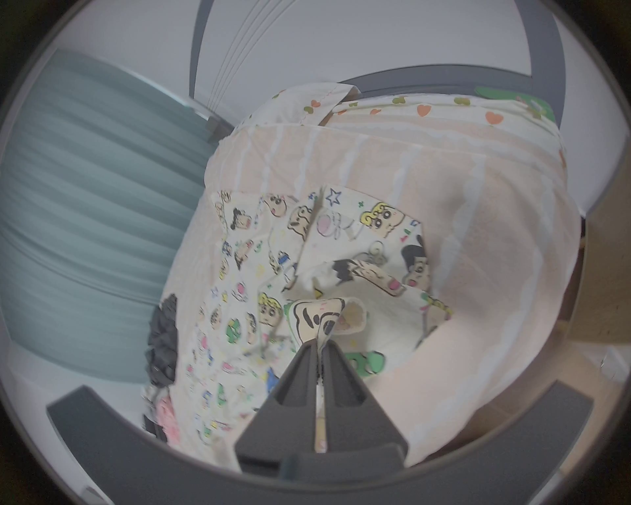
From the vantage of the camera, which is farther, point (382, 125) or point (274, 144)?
point (274, 144)

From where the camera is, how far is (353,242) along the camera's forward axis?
0.184 meters

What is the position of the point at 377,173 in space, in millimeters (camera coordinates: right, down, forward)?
(74, -94, 184)

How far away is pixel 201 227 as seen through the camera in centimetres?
69.8

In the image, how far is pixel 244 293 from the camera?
0.283 metres

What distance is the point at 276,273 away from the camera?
9.67 inches

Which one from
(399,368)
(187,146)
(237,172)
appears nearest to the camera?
(399,368)

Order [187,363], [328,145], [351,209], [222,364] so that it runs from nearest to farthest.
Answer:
[351,209]
[328,145]
[222,364]
[187,363]

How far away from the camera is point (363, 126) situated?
10.15 inches

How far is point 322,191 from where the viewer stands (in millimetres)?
223

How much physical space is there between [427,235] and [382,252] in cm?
4.4

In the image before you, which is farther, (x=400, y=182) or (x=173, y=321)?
(x=173, y=321)

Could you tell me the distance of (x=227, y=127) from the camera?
95.7cm

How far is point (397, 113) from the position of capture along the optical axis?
8.40 inches

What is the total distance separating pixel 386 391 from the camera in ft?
0.383

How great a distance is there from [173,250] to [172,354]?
1.109 meters

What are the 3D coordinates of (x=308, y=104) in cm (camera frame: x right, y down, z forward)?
(-1.5, -33.8, 31.2)

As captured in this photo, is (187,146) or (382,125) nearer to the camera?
(382,125)

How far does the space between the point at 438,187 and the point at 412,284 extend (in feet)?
0.319

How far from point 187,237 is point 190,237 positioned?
6.40 inches

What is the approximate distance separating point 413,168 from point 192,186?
5.246 feet

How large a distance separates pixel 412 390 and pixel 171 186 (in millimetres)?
1691

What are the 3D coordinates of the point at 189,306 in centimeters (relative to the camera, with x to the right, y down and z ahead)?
(-44.4, 19.1, 50.4)
